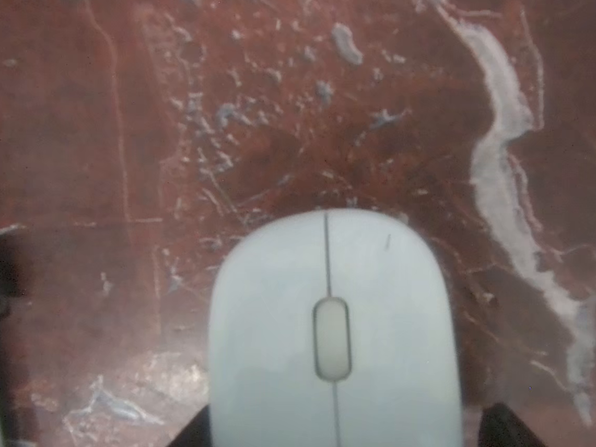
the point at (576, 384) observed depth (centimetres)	9
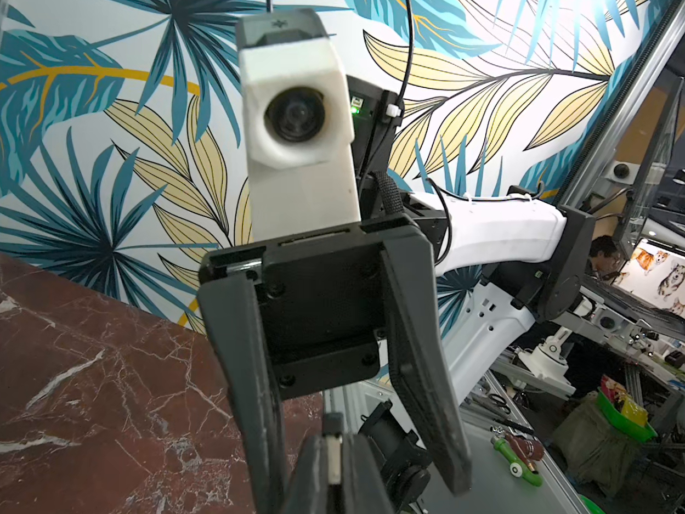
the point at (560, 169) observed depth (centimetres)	73
